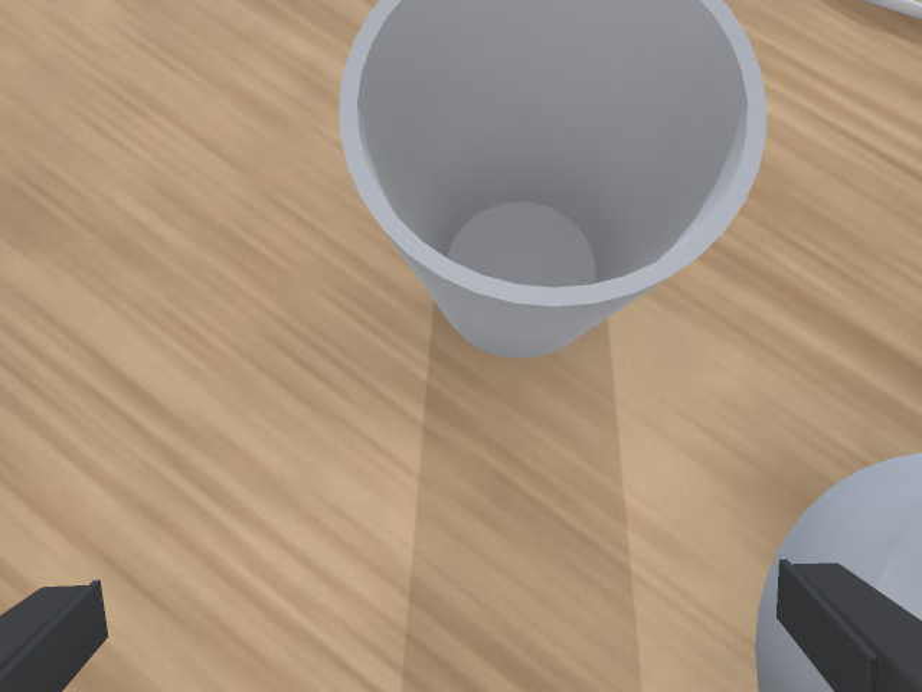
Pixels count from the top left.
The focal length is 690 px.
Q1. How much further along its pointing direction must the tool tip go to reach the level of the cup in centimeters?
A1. That'd be 9.4 centimetres.

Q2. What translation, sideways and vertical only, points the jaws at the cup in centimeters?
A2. Roughly 2.5 centimetres right and 6.7 centimetres up.

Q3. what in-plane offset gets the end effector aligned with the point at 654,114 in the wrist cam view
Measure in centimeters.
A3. Move the gripper 4.2 centimetres right and 7.1 centimetres up.

